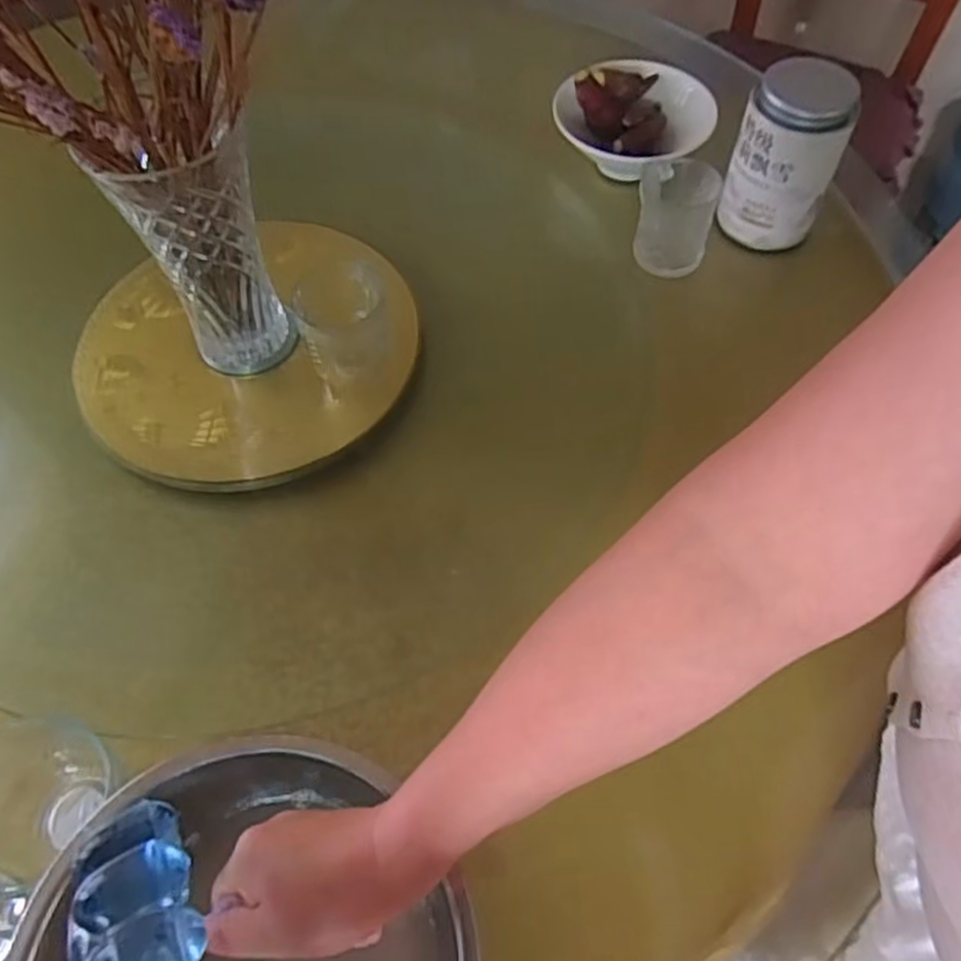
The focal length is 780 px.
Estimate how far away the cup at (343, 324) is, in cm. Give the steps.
Edge pixels: (350, 261), (350, 374)
Actual size ≈ 10.5 cm
Size in the image = 374 - 261 = 113 px
Distance = focal length * actual size / size in the image = 780 * 10.5 / 113 = 72.5 cm
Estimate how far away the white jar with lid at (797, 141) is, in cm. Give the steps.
Edge pixels: (822, 58), (746, 248)
Actual size ≈ 21.0 cm
Size in the image = sqrt((822 - 746)^2 + (248 - 58)^2) = 205 px
Distance = focal length * actual size / size in the image = 780 * 21.0 / 205 = 79.9 cm
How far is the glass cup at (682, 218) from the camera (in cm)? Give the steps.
Edge pixels: (688, 158), (656, 276)
Actual size ≈ 13.0 cm
Size in the image = sqrt((688 - 656)^2 + (276 - 158)^2) = 122 px
Distance = focal length * actual size / size in the image = 780 * 13.0 / 122 = 83.1 cm
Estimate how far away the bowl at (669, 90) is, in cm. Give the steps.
Edge pixels: (552, 116), (718, 116)
Actual size ≈ 19.2 cm
Size in the image = 718 - 552 = 166 px
Distance = focal length * actual size / size in the image = 780 * 19.2 / 166 = 90.2 cm
